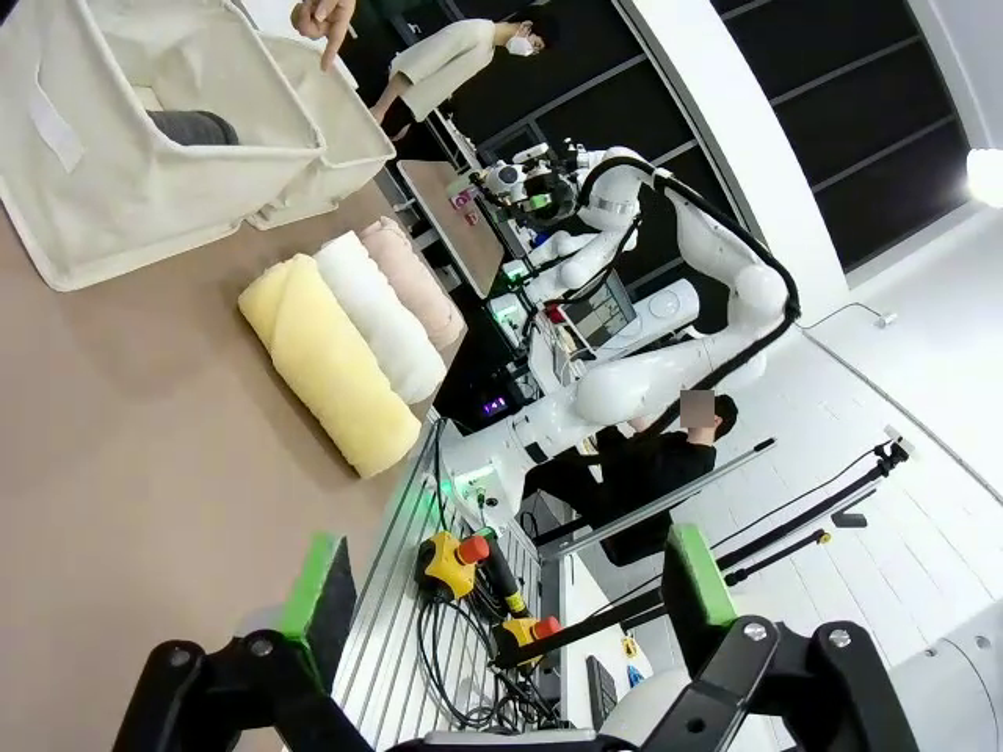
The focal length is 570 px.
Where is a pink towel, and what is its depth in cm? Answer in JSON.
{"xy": [387, 243], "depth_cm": 79.5}
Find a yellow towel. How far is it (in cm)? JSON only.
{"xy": [325, 361], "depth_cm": 48.8}
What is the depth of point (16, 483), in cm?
22.0
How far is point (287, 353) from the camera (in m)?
0.480
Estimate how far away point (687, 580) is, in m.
0.119
